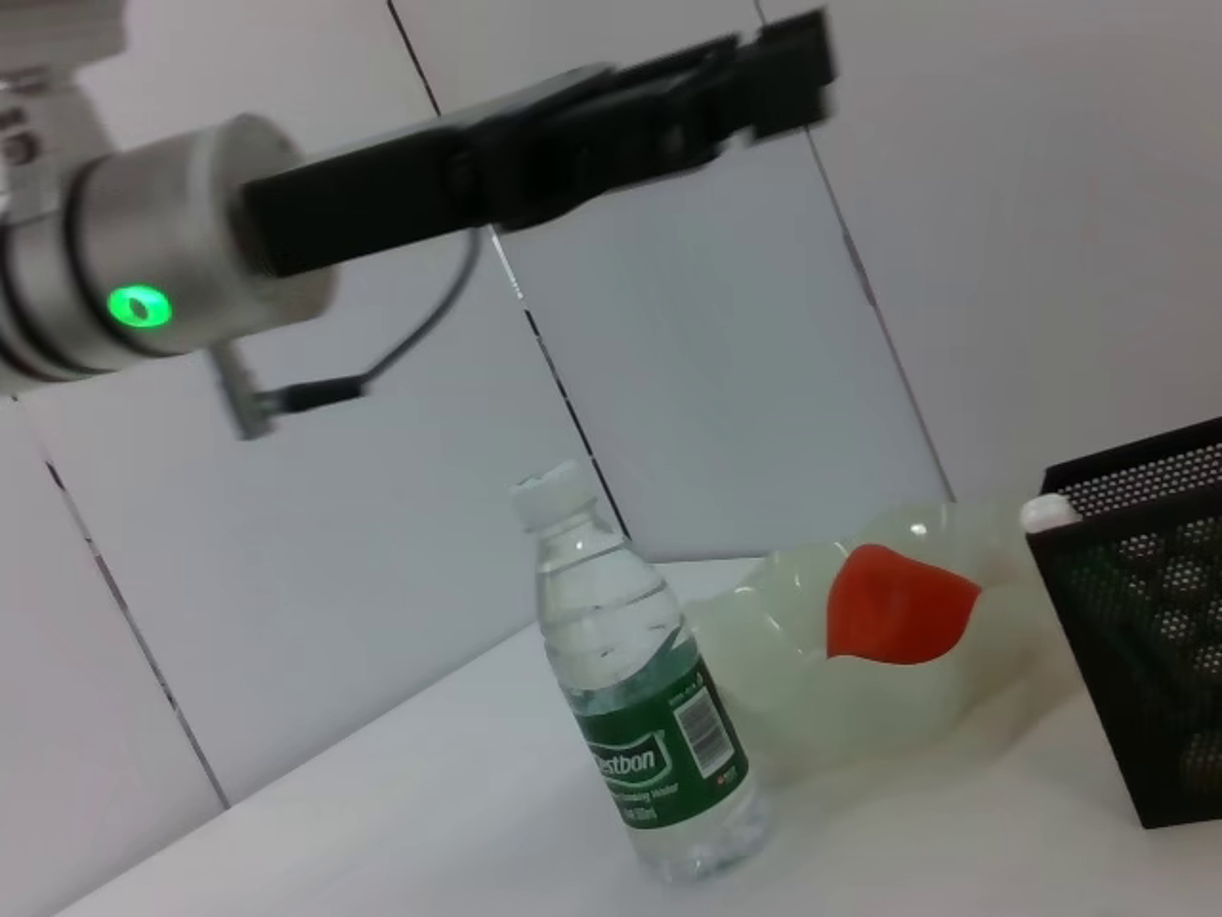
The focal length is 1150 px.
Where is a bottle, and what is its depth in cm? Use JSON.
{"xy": [640, 717], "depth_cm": 45.2}
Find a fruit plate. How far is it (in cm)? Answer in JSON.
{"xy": [860, 713], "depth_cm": 48.7}
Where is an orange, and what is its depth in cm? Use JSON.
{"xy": [896, 598], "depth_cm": 52.7}
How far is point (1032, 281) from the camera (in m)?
0.60
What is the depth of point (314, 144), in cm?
93.7
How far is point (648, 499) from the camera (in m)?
1.00
